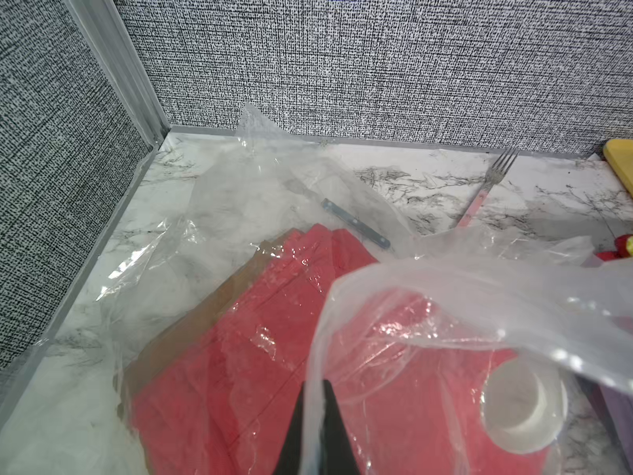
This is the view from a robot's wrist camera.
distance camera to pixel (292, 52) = 0.415 metres
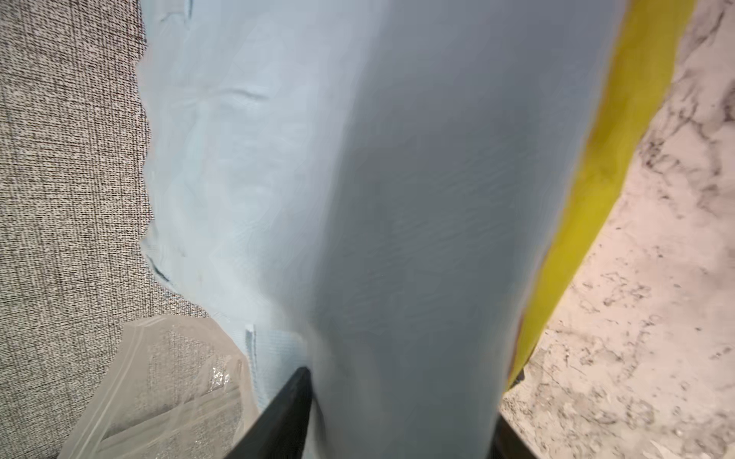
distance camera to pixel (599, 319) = 0.170 metres
